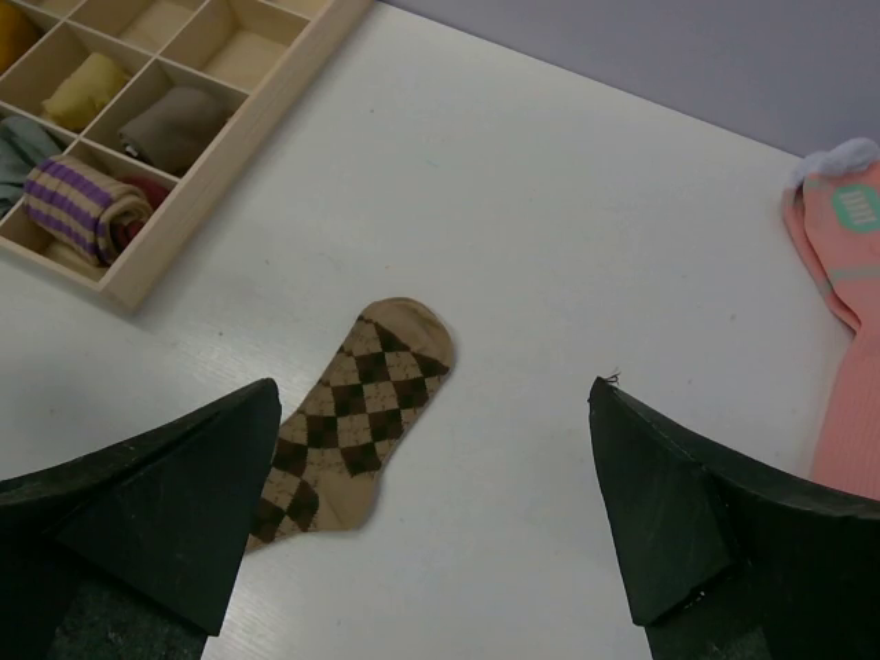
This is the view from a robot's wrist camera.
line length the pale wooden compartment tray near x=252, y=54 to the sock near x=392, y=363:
15.1 inches
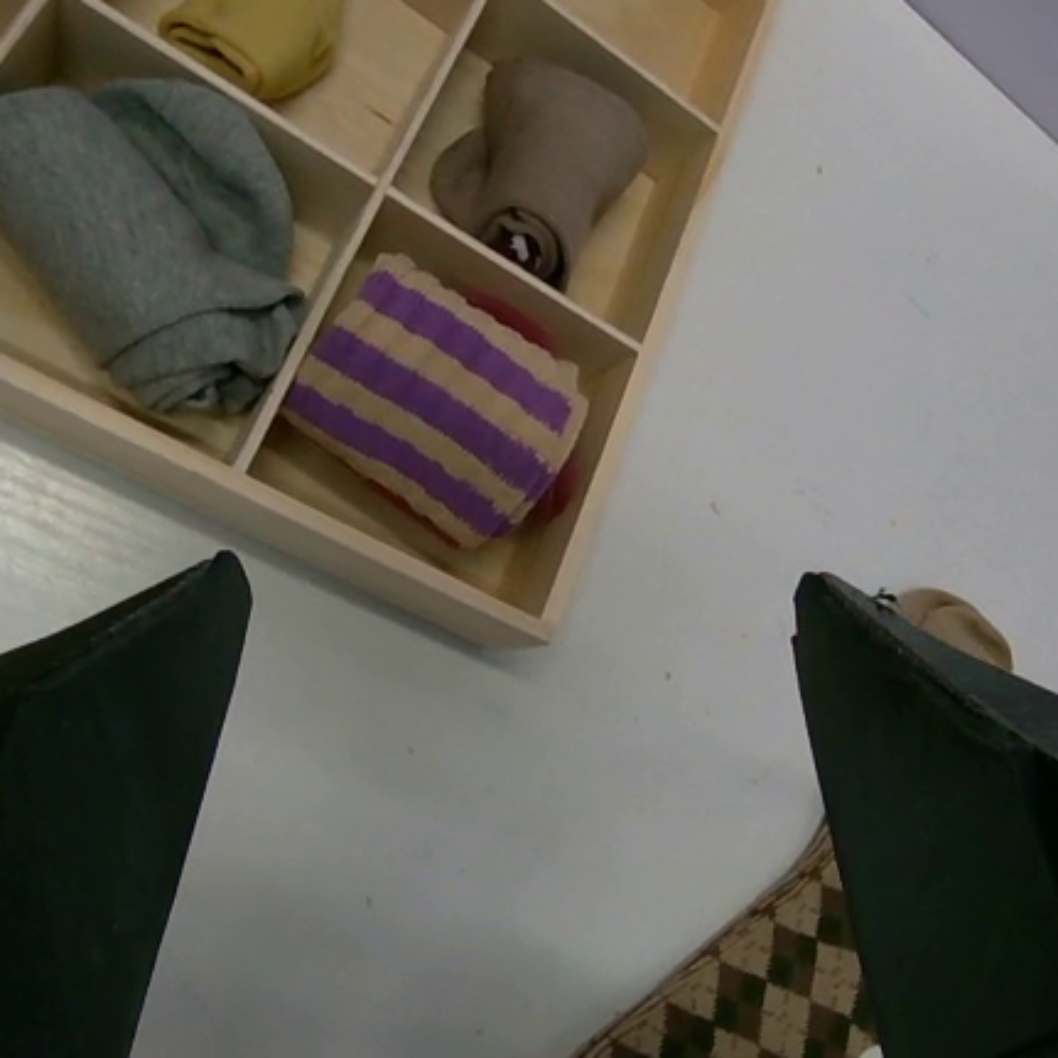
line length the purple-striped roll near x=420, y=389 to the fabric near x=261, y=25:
5.3 inches
